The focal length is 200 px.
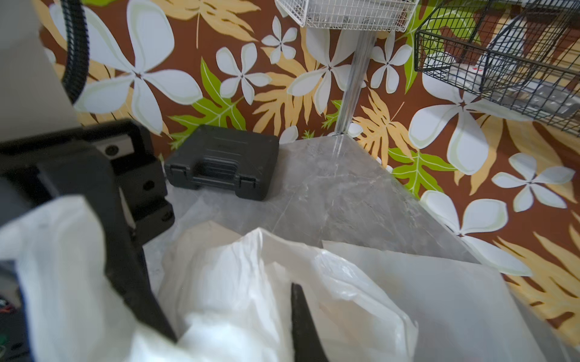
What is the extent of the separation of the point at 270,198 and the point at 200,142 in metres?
0.220

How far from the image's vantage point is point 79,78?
103mm

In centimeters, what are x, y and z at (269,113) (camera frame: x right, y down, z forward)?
(-5.9, -19.8, 64.1)

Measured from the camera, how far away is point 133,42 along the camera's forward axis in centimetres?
41.4

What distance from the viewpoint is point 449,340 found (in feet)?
0.982

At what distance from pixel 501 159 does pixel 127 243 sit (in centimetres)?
56.0

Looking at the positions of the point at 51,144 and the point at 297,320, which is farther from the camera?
the point at 51,144

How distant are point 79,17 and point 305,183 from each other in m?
0.467

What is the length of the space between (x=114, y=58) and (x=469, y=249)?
86.2 cm

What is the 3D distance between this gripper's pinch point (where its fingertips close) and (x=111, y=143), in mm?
117

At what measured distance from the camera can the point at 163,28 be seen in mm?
419

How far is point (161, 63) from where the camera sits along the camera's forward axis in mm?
454

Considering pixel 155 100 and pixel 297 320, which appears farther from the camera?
pixel 155 100

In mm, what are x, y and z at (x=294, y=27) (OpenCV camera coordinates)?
(14, -363, 518)

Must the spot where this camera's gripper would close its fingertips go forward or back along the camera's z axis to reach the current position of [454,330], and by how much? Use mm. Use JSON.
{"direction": "forward", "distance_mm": 212}

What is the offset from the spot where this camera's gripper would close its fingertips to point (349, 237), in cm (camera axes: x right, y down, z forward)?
(12.8, 6.1, 33.2)

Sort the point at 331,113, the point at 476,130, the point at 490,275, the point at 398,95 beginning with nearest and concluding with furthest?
the point at 490,275
the point at 476,130
the point at 398,95
the point at 331,113

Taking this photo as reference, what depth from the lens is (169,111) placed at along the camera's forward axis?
52.2 cm

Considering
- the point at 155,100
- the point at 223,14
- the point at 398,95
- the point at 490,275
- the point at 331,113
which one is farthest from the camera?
the point at 331,113

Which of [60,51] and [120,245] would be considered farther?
[60,51]

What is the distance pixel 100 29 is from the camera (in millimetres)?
385

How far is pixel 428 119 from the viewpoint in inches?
19.51

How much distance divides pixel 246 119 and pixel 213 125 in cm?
9.8

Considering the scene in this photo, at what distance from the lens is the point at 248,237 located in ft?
0.319

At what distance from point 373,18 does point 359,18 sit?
0.034 m

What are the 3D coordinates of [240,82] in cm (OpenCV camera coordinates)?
(-13.1, -24.6, 54.8)

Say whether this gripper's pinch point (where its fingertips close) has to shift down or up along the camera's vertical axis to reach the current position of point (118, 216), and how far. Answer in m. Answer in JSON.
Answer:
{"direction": "up", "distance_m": 0.038}
